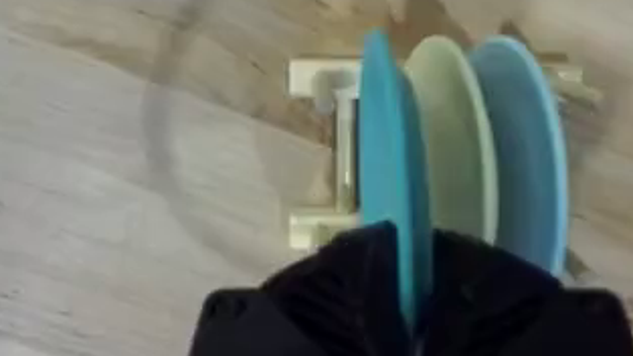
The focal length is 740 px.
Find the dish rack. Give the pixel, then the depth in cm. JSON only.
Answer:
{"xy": [326, 90], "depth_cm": 30.9}

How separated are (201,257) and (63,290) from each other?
6.2 centimetres

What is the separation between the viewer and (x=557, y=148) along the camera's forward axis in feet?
0.720

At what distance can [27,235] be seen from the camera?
1.113 ft

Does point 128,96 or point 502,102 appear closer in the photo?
point 502,102

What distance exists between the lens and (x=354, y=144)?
1.054ft

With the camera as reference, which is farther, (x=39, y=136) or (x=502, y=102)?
(x=39, y=136)

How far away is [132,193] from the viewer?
336 mm

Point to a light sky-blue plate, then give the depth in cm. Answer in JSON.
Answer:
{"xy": [532, 144], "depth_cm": 22.7}

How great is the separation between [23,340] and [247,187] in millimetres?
124

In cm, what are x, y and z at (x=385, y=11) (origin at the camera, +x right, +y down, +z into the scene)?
(3.0, -7.2, 31.7)

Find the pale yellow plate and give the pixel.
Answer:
(451, 144)

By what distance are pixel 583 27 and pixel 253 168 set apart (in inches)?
6.29

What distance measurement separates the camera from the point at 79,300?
1.141 ft

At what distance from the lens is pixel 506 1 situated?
31.7cm

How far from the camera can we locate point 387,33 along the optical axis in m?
0.320

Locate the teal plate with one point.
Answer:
(391, 166)

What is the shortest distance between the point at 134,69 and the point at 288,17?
0.223ft

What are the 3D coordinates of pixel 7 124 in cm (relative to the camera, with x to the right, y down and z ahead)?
(-12.8, -2.2, 32.7)

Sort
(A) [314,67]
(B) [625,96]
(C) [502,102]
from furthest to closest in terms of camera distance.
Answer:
(B) [625,96], (A) [314,67], (C) [502,102]

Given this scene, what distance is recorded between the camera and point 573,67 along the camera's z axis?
1.050 ft
